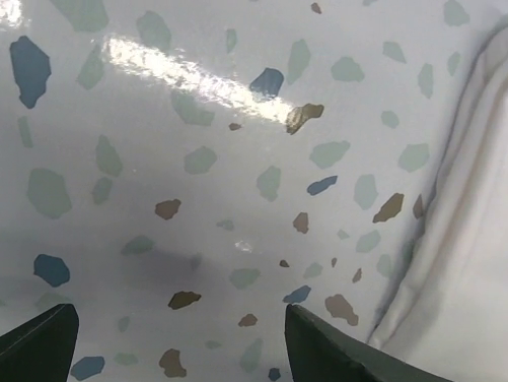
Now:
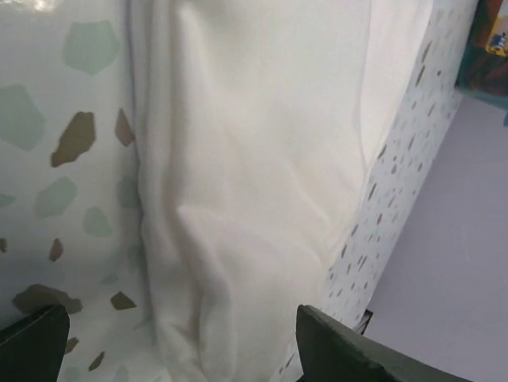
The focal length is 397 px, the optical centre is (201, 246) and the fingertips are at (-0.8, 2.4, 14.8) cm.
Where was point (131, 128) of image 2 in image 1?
[423, 208]
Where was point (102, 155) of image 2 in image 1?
[401, 221]
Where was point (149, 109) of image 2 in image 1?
[439, 203]
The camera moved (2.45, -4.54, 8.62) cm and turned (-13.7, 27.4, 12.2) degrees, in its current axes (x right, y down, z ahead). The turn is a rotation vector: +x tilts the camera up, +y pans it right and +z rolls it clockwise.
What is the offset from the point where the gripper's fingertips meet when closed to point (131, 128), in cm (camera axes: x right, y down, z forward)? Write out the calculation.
In image 1: (423, 208)
Lens distortion: small
Without the rotation = (423, 208) rotated by (13.7, -27.4, -12.2) degrees = (199, 94)
Disparity in x = 199 - 131 = 68 px
Pixels from centre = 199 - 201 = -2 px
Depth = (focal length * move right - pixels from centre * move ahead) / disparity = (397 * 2.45 - (-2) * 8.62) / 68 = (972.65 - (-17.24)) / 68 = 989.89 / 68 = 14.6 cm
Right of the camera = (x - centre x) * depth / focal length = (131 - 201) * 14.6 / 397 = -2.6 cm
Down from the camera = (y - centre y) * depth / focal length = (128 - 246) * 14.6 / 397 = -4.3 cm
Offset = (right, down, depth) - fingertips = (-2.6, -4.3, 14.6) - (-0.8, 2.4, 14.8) = (-1.8, -6.7, -0.2) cm
Would the fingertips close on that exact spot? no
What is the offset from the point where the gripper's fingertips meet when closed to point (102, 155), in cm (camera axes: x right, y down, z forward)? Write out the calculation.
In image 1: (401, 221)
Lens distortion: small
Without the rotation = (401, 221) rotated by (13.7, -27.4, -12.2) degrees = (182, 109)
Disparity in x = 182 - 102 = 80 px
Pixels from centre = 182 - 201 = -19 px
Depth = (focal length * move right - pixels from centre * move ahead) / disparity = (397 * 2.45 - (-19) * 8.62) / 80 = (972.65 - (-163.78)) / 80 = 1136.43 / 80 = 14.2 cm
Right of the camera = (x - centre x) * depth / focal length = (102 - 201) * 14.2 / 397 = -3.5 cm
Down from the camera = (y - centre y) * depth / focal length = (155 - 246) * 14.2 / 397 = -3.3 cm
Offset = (right, down, depth) - fingertips = (-3.5, -3.3, 14.2) - (-0.8, 2.4, 14.8) = (-2.7, -5.7, -0.6) cm
Would the fingertips close on that exact spot? no
